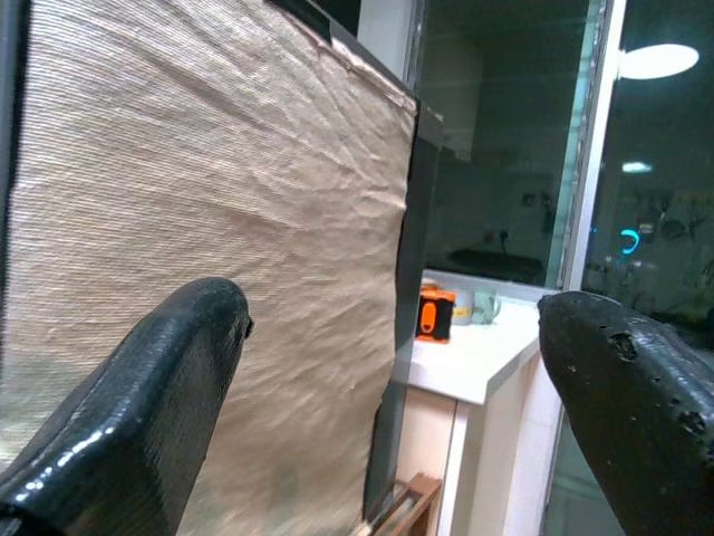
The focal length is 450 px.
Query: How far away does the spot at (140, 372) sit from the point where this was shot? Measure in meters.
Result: 0.060 meters
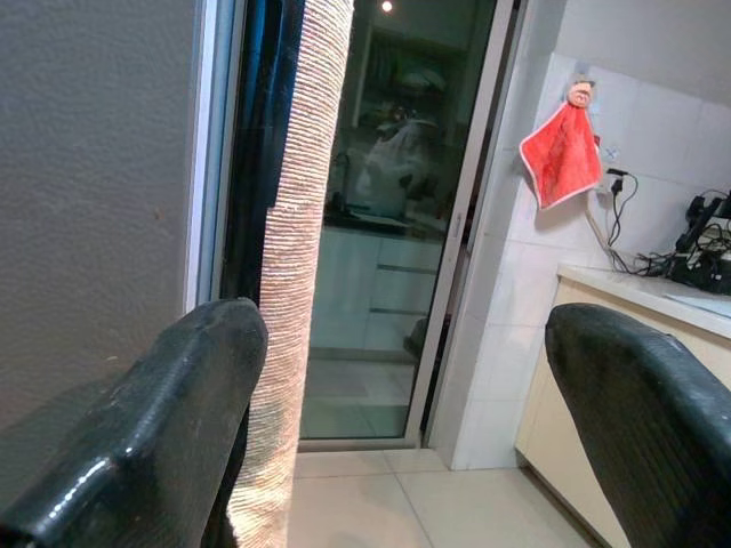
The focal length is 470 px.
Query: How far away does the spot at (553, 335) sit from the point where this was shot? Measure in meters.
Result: 0.098 meters
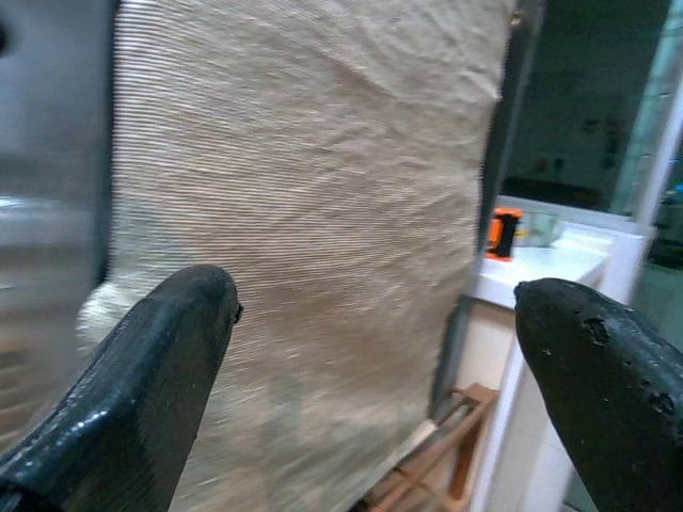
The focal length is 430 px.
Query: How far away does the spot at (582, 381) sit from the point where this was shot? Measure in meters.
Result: 0.076 meters
